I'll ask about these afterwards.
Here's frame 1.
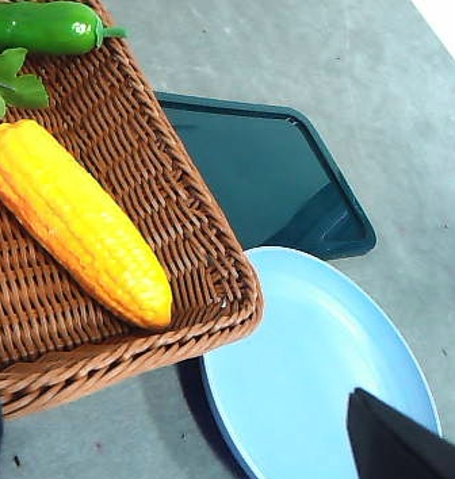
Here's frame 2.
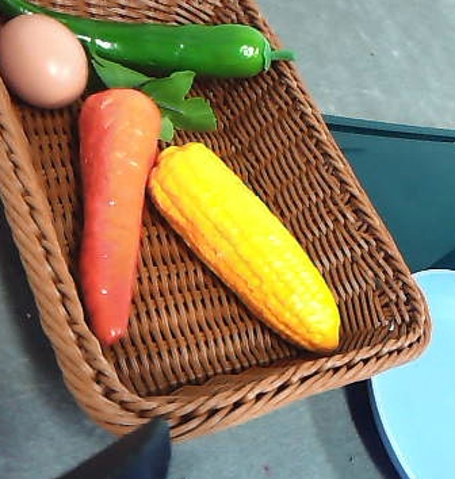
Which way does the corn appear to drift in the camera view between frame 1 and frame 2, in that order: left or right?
right
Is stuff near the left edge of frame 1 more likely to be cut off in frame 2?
no
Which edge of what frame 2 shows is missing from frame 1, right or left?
left
